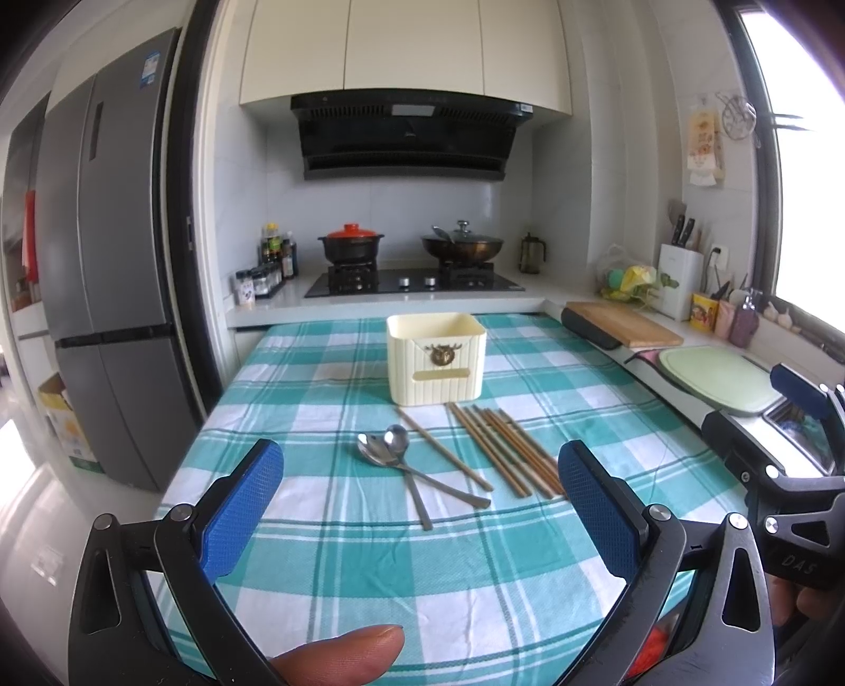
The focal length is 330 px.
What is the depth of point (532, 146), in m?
1.32
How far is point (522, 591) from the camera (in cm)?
24.0
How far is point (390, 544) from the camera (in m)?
0.30
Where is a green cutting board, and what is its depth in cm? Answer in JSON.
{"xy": [693, 370], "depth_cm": 49.5}
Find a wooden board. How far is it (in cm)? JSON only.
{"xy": [617, 320], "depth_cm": 75.1}
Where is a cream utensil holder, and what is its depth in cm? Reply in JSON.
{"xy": [435, 353], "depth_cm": 52.0}
